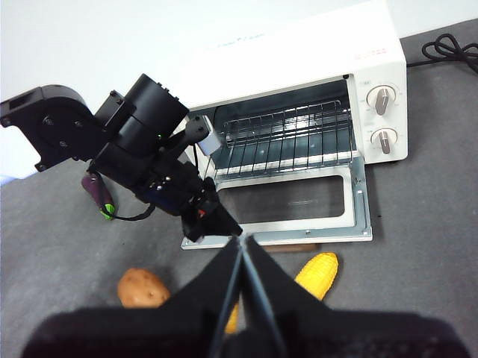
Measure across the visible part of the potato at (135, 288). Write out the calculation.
Real size ≈ 7.8 cm
Edge pixels: (116, 288), (166, 288)
Apparent size = 166 - 116 = 50 px
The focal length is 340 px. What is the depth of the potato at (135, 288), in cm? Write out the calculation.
Depth = focal length × real size / apparent size = 340 × 7.8 / 50 = 53.0 cm
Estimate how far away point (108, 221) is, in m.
0.714
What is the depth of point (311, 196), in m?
0.581
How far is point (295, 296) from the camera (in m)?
0.085
